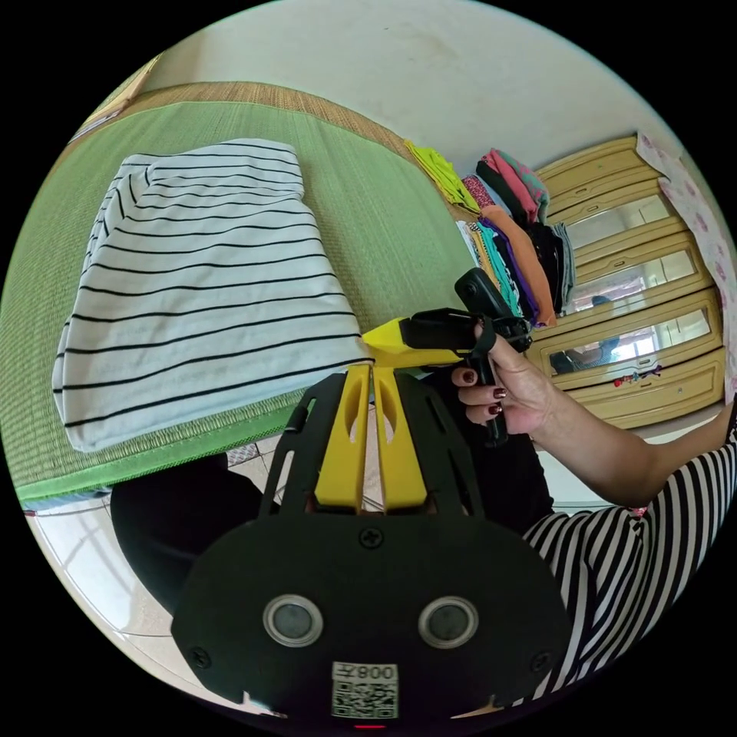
The point at (206, 295) is it farther from camera than the point at (454, 317)? Answer yes or no.
No.

Which of these is closer to the viewer: the point at (208, 231) or the point at (449, 452)?
point at (449, 452)

Seen from the camera, which is farther off, the point at (448, 265) or the point at (447, 544)?
point at (448, 265)

distance camera the point at (266, 308)
Use cm.
14.4

How far does the point at (208, 231) sit from the point at (454, 317), in cm?
22.1

